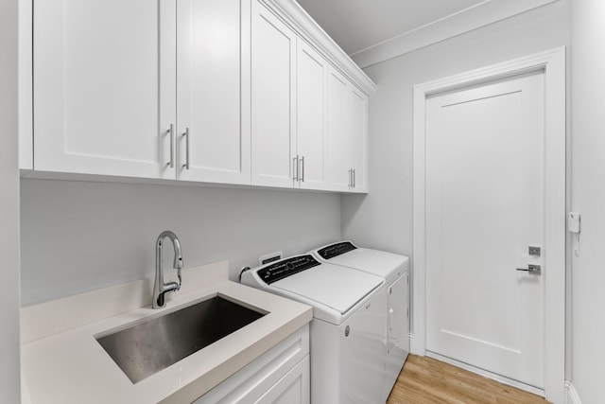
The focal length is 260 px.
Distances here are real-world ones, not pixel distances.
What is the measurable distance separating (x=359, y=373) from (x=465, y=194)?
1524 mm

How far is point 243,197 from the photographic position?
1636mm

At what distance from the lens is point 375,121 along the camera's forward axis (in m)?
2.41

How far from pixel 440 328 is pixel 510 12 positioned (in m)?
2.38

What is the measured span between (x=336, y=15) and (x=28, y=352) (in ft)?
7.96

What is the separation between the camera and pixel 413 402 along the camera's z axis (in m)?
1.68

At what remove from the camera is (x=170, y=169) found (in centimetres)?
92

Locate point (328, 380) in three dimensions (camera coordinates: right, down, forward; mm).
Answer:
(113, 773, 1131)

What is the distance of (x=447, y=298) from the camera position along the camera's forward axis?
211 centimetres

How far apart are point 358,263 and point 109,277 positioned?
146cm

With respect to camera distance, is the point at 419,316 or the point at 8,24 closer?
the point at 8,24

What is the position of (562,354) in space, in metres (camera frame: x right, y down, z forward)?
(1.65, 0.96, 1.65)

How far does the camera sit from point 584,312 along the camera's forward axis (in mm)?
1388

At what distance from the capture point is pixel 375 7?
6.06 feet

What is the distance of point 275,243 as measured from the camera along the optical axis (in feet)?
6.11

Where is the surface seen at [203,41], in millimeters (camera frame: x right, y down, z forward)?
(-386, -628, 1021)

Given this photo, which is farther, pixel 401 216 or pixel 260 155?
pixel 401 216

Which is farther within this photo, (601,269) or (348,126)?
(348,126)

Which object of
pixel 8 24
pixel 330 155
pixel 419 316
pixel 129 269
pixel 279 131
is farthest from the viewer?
pixel 419 316

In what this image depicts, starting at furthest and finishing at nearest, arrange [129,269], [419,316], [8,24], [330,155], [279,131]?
[419,316]
[330,155]
[279,131]
[129,269]
[8,24]

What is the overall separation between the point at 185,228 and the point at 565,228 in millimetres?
2273

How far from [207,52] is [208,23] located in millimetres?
117

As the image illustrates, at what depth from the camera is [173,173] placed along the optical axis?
93cm
